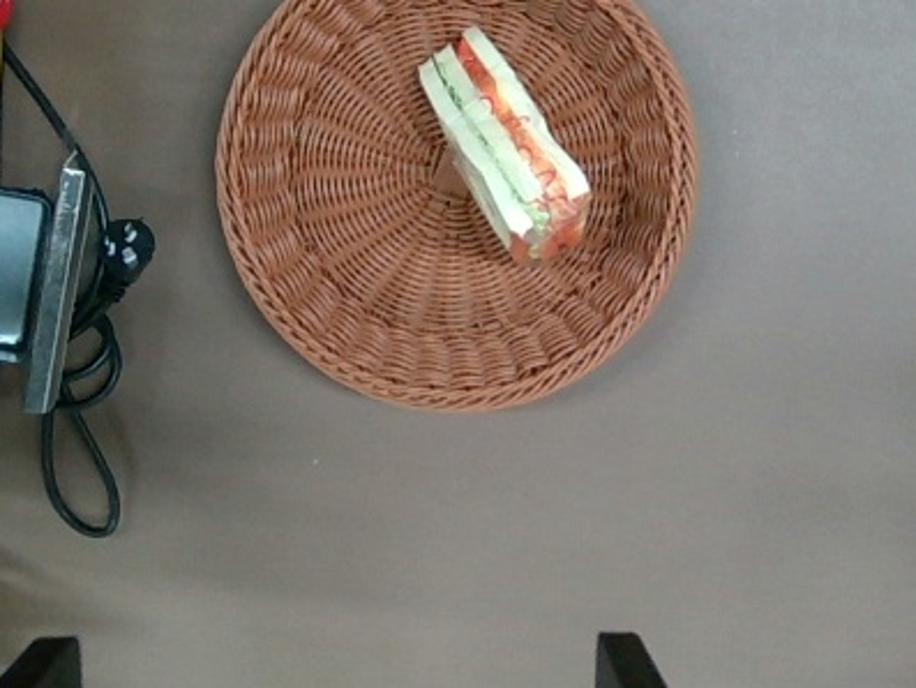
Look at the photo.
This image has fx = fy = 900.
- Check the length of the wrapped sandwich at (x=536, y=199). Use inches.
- Approx. 5.6 in.
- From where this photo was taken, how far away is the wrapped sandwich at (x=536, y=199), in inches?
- Approx. 19.9 in.
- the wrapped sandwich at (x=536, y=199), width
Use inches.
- Approx. 2.2 in.
